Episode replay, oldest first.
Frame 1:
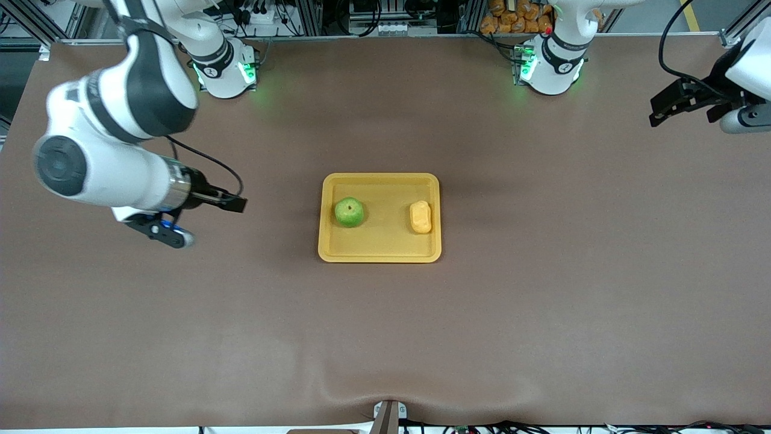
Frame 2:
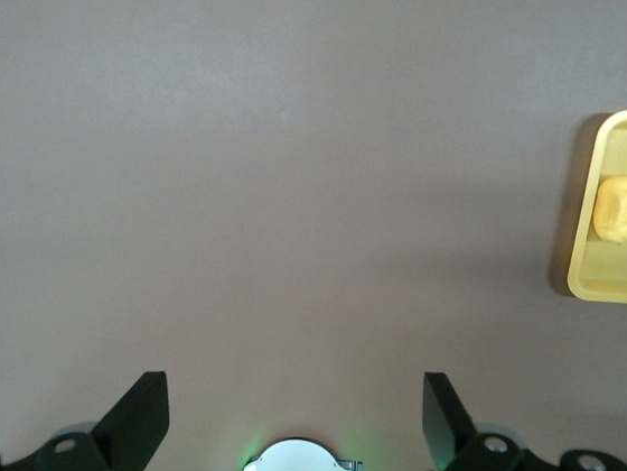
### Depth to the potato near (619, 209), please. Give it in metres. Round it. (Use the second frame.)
~0.55 m

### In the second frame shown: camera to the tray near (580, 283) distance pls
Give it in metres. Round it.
~0.61 m

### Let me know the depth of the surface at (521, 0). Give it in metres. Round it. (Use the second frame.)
~0.54 m

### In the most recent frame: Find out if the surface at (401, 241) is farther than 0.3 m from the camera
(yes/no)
yes

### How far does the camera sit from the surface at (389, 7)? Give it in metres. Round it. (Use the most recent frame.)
~0.56 m

